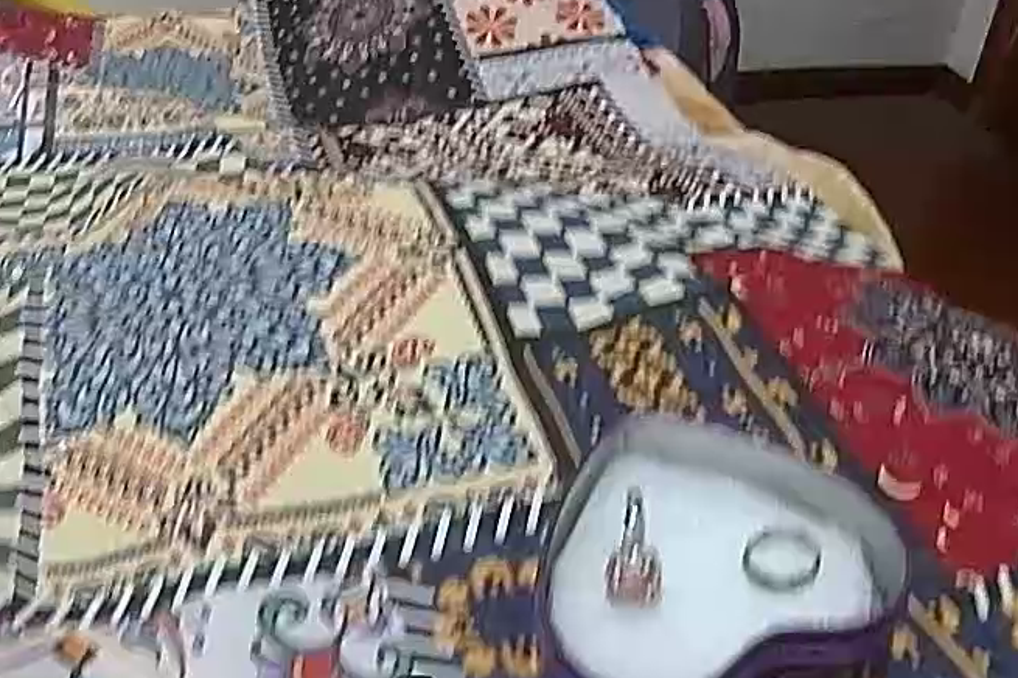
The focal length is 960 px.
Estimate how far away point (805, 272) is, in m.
0.40
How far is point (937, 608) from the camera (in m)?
0.27
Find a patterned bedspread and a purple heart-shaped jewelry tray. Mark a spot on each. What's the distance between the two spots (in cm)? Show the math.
Patterned bedspread: at (97, 397), depth: about 30.0 cm
Purple heart-shaped jewelry tray: at (728, 453), depth: about 27.7 cm
Difference in the image plane: about 21.5 cm
Depth difference = 30.0 - 27.7 = 2.3 cm
Total distance = sqrt(difference in the image plane^2 + depth difference^2) = sqrt(21.5^2 + 2.3^2) = 21.6 cm
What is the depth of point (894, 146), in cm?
189.2
